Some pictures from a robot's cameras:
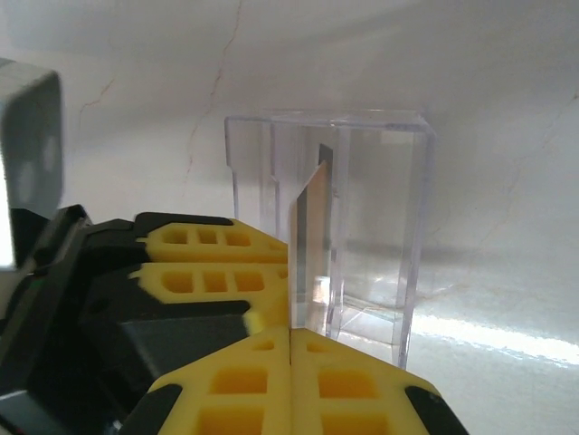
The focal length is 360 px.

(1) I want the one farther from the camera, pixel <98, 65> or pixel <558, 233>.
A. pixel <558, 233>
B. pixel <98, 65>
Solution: B
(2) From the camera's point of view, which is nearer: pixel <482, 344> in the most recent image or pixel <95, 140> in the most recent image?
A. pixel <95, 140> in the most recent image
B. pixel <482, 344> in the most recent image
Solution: B
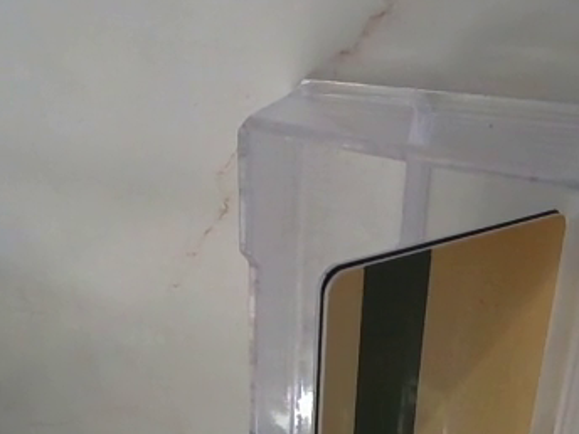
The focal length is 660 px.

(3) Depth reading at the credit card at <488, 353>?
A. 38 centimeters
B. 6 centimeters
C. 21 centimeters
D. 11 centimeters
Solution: D
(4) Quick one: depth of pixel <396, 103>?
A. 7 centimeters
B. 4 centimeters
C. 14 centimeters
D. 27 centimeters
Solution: C
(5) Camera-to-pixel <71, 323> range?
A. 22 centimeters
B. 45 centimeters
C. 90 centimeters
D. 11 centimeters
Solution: A
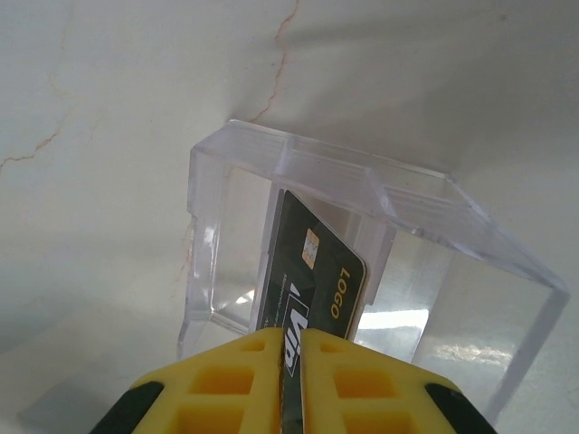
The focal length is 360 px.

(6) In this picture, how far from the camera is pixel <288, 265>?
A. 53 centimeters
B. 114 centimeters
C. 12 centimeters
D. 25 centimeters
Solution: C
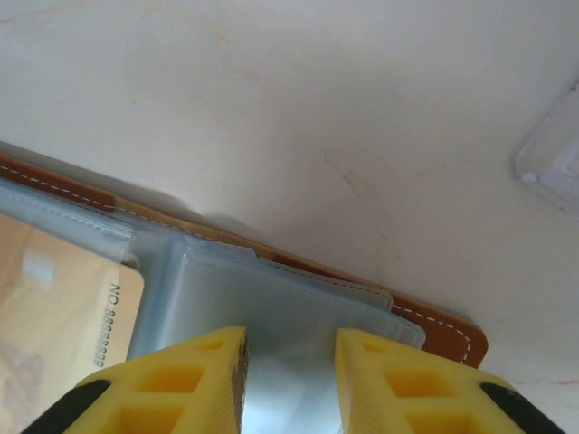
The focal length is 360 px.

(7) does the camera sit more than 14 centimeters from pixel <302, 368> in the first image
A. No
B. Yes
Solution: A
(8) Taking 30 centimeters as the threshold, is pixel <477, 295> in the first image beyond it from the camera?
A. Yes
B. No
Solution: B
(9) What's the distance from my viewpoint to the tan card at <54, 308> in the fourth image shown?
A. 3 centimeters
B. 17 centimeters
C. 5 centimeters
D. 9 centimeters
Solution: D
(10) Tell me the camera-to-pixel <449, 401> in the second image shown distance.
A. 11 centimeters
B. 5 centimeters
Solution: A
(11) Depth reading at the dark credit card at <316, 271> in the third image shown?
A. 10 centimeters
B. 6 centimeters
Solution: A
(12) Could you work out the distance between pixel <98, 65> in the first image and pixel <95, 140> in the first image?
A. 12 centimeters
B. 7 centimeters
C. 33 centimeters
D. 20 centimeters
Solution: B
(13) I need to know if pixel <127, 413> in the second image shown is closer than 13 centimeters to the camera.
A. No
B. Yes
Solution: A
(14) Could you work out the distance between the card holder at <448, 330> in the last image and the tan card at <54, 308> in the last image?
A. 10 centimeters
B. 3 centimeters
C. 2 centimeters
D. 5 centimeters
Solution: A
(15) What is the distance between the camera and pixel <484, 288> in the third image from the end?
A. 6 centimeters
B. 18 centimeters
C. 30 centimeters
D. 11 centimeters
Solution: D
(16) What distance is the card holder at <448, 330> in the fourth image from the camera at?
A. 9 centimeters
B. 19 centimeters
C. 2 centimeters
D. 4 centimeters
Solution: A
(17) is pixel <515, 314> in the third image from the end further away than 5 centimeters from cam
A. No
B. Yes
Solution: B
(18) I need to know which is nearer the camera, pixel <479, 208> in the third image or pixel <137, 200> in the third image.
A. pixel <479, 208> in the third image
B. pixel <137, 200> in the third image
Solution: A
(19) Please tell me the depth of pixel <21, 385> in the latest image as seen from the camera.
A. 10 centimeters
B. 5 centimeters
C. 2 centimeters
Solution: A
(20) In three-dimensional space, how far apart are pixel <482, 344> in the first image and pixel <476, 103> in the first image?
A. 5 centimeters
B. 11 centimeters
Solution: B
